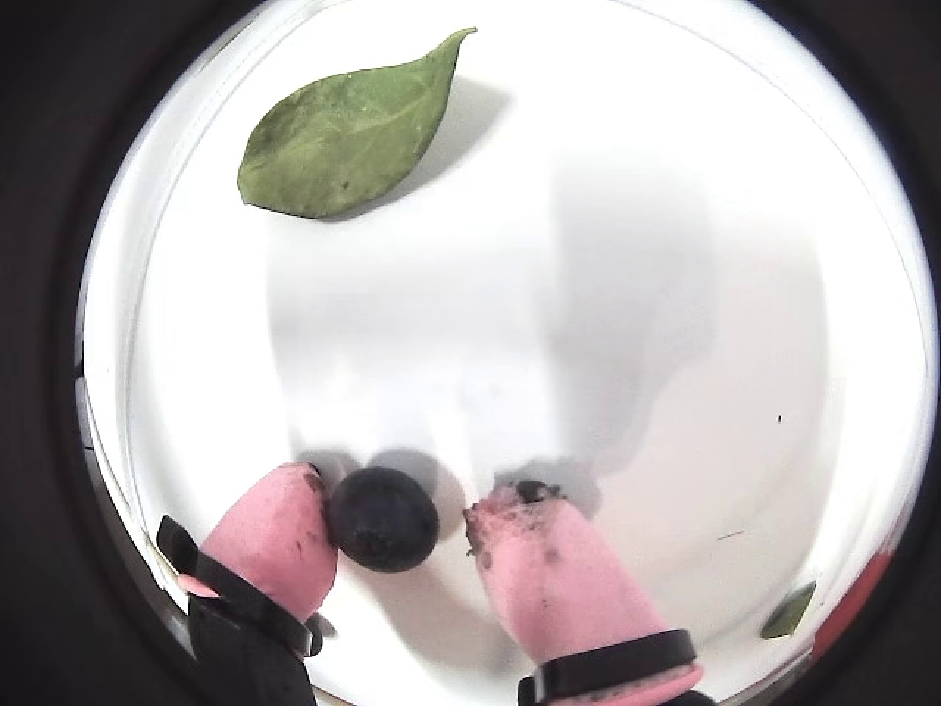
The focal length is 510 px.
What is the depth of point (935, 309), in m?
0.12
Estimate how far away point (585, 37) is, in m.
0.13
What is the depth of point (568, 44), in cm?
12.7
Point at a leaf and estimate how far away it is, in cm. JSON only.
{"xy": [347, 136], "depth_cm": 12.5}
